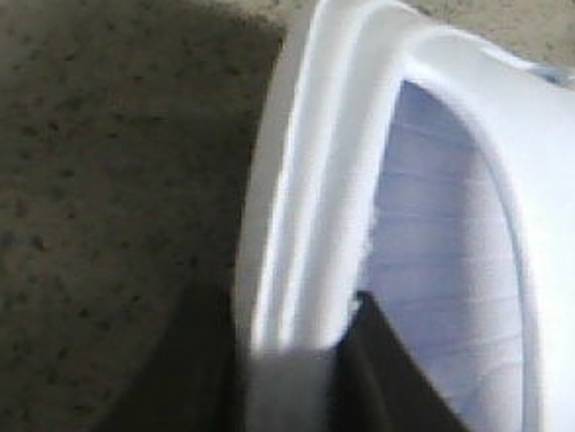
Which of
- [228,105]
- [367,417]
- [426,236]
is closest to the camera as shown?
[367,417]

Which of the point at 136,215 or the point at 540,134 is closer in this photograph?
the point at 540,134

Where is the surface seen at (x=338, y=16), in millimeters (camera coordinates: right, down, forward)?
(7, -27, 130)

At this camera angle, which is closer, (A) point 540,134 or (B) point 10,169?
(A) point 540,134

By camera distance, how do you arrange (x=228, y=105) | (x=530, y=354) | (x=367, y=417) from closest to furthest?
(x=367, y=417)
(x=530, y=354)
(x=228, y=105)

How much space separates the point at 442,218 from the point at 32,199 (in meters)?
0.08

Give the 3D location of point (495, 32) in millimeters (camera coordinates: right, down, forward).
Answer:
(70, -62, 322)

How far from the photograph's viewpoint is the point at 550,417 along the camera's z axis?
14.8cm

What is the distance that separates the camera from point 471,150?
176mm

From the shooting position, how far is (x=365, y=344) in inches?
3.95

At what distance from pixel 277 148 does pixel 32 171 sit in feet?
0.28

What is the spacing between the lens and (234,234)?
22.5 cm

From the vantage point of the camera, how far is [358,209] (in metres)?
0.11

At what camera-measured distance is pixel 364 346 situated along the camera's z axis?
0.10 meters

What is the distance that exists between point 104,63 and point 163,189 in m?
0.03

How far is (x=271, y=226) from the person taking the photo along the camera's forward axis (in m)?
0.11

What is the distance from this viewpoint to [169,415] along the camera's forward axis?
0.281ft

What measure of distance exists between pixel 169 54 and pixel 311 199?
116mm

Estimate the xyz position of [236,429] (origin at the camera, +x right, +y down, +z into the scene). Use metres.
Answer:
(-0.005, 0.022, 0.104)

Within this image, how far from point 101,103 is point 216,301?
10.3 centimetres

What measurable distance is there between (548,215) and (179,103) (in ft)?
0.31

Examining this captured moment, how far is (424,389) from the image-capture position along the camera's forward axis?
93 mm

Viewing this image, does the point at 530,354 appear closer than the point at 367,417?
No
